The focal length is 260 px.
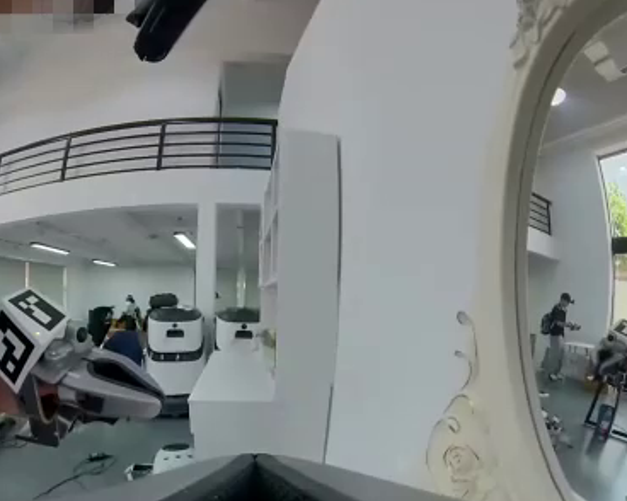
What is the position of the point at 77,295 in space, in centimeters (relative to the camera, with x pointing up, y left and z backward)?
(-93.2, 695.6, -563.9)

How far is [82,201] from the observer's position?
9.098 ft

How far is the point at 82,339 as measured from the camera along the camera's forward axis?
0.660ft

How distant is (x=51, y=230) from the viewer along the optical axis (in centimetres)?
312.0

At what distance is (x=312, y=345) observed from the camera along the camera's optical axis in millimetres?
1011

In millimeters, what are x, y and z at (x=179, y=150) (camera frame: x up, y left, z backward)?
(1502, 1799, -3377)

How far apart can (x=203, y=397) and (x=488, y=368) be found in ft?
3.35

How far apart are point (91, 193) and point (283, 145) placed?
3.35 meters

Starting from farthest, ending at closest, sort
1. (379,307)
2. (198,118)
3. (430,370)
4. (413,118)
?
(198,118) → (379,307) → (413,118) → (430,370)

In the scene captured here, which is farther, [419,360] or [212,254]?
[212,254]

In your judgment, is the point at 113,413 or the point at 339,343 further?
the point at 339,343

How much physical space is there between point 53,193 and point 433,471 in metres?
4.76

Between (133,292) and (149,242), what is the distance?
2752mm

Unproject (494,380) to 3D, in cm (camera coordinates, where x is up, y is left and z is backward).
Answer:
(-15.8, -25.8, -29.9)

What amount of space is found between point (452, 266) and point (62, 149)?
5.02 m

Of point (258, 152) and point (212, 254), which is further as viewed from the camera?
point (258, 152)

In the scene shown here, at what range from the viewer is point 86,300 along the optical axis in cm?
569.9

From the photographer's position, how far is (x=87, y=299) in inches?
225.50

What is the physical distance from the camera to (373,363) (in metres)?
0.69

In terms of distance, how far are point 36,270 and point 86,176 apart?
187.60 inches

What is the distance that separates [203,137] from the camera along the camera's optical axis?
11.547ft

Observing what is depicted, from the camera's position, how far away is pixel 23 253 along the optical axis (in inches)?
153.12

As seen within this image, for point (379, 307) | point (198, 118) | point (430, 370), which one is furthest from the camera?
point (198, 118)
